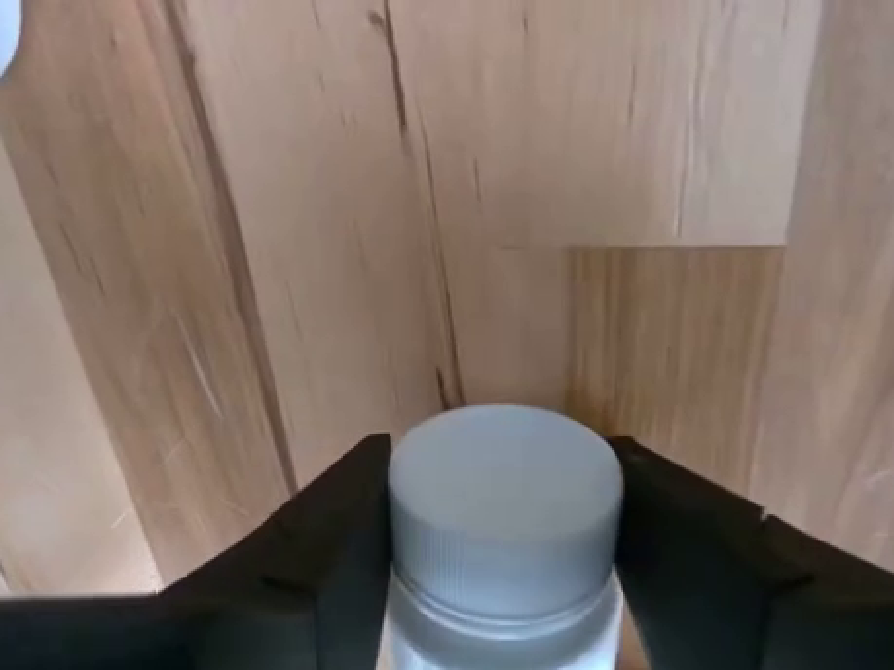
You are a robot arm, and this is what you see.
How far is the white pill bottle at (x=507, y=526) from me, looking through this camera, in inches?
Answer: 3.2 in.
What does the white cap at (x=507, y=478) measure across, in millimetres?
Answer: 31 mm.
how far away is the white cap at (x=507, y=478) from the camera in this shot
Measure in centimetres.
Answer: 9.1 cm.
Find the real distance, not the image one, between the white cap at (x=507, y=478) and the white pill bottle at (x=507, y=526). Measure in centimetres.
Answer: 1.0 cm.
